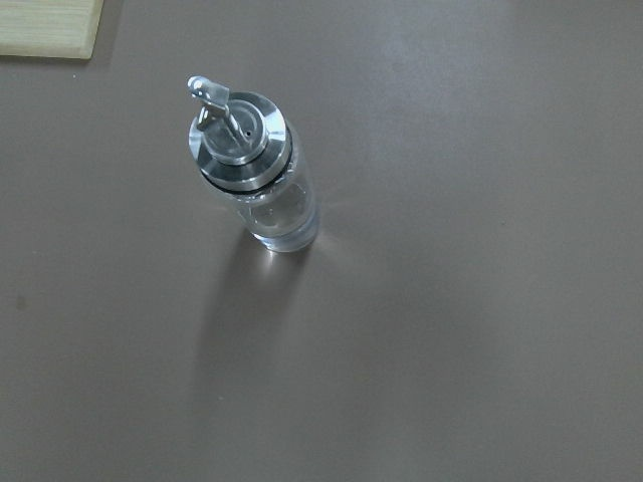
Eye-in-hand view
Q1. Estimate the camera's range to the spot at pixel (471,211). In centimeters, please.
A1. The camera is 38.8 cm from the spot at pixel (471,211).

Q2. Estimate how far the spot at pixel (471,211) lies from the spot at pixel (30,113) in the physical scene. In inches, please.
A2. Just about 16.0 in.

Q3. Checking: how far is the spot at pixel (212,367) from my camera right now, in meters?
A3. Approximately 0.375 m.

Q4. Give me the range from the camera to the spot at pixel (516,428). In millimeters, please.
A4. About 355 mm from the camera.

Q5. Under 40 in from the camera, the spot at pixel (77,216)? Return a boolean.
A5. True

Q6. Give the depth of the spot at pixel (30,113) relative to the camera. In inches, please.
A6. Somewhere near 16.8 in.

